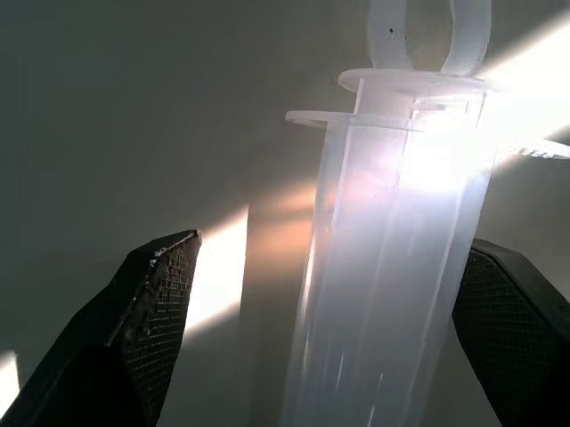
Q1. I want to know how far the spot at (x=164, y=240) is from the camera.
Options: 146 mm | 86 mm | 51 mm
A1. 86 mm

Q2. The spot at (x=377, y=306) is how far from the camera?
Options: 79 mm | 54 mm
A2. 79 mm

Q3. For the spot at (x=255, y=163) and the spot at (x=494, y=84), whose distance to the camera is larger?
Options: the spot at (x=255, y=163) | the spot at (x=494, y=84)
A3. the spot at (x=255, y=163)

